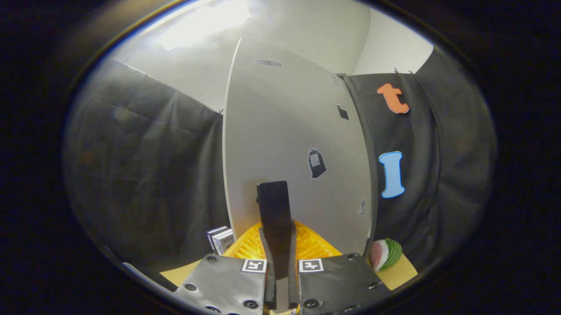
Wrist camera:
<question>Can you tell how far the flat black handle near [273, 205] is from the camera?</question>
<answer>Approximately 5.3 inches.</answer>
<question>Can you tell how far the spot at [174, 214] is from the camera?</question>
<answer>Approximately 23.9 inches.</answer>
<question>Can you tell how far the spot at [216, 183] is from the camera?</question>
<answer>Approximately 37.6 inches.</answer>
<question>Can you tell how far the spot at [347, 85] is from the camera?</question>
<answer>Approximately 14.8 inches.</answer>
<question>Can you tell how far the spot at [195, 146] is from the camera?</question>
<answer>Approximately 33.0 inches.</answer>
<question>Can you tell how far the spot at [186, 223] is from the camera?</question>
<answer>Approximately 25.9 inches.</answer>
